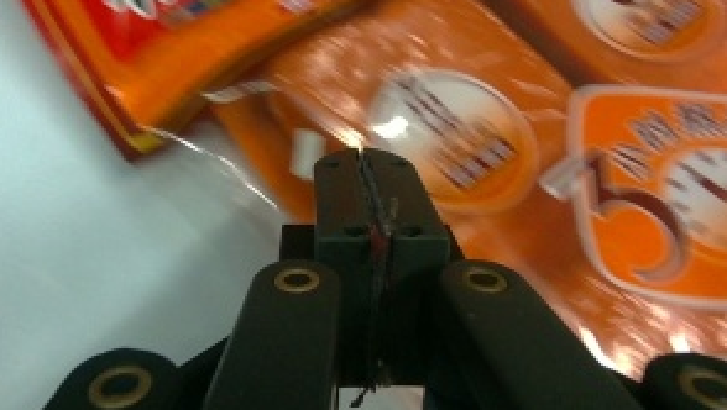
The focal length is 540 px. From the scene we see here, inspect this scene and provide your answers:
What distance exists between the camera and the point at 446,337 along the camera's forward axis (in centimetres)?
7.1

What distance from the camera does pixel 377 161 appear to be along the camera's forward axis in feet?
0.32

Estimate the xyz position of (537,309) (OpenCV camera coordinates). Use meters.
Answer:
(0.021, 0.013, 0.069)

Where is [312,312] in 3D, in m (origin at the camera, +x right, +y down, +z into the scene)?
(-0.006, 0.013, 0.066)

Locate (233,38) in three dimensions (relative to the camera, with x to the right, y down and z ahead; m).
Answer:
(-0.032, -0.041, 0.126)

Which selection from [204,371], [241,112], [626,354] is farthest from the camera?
[241,112]

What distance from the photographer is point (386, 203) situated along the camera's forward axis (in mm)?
85

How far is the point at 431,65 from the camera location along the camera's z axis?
12.4 centimetres

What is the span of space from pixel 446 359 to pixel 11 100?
0.12 m

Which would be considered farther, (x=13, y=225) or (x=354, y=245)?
(x=13, y=225)

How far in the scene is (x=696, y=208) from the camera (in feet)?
0.40

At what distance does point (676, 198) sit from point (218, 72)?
0.10 metres

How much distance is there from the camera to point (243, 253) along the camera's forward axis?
12.0 cm

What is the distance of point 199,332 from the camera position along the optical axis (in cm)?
11.1

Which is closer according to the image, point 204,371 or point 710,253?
point 204,371

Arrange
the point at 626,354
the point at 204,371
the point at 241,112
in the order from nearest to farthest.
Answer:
the point at 204,371
the point at 626,354
the point at 241,112

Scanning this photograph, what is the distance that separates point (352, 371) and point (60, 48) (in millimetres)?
98

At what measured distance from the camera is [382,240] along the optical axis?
7.9cm

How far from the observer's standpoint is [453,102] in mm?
119

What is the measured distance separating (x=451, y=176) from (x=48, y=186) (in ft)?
0.30

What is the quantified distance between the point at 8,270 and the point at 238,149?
0.06 m

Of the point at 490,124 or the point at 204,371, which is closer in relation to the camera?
the point at 204,371

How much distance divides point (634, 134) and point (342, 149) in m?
0.07
